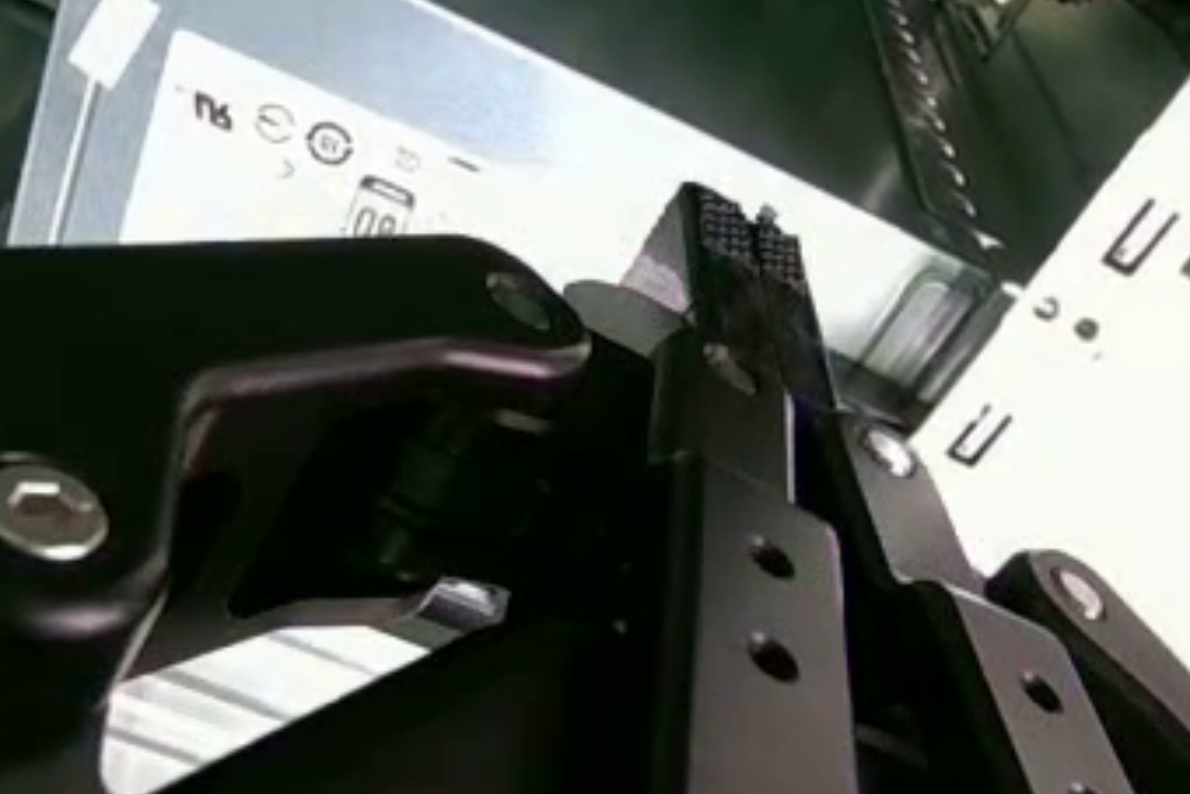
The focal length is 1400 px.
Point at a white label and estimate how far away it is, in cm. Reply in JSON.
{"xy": [257, 152], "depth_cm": 20.5}
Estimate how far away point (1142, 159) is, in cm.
18.2
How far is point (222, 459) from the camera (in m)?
0.096
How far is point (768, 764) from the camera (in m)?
0.081
